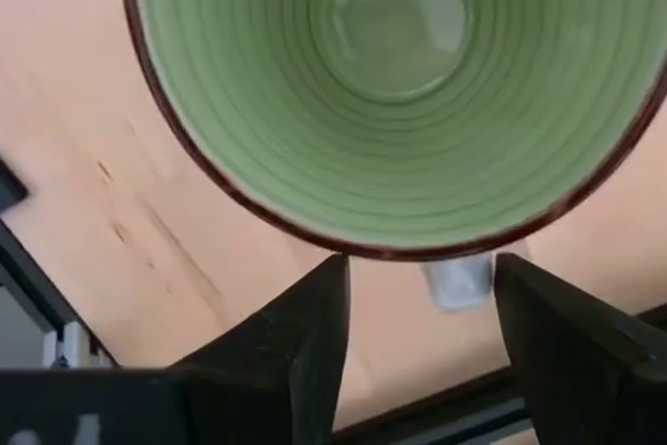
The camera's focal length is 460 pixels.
Q: Shift the hand to face the green mug: how much over and up or down? Reply in plain English.
A: The planar move that aligns the end effector with the green mug is 2mm to the left and 36mm up.
Q: Distance of the green mug from the lens? Reply in plain English.
A: From the look of it, the green mug is 155mm from the camera.
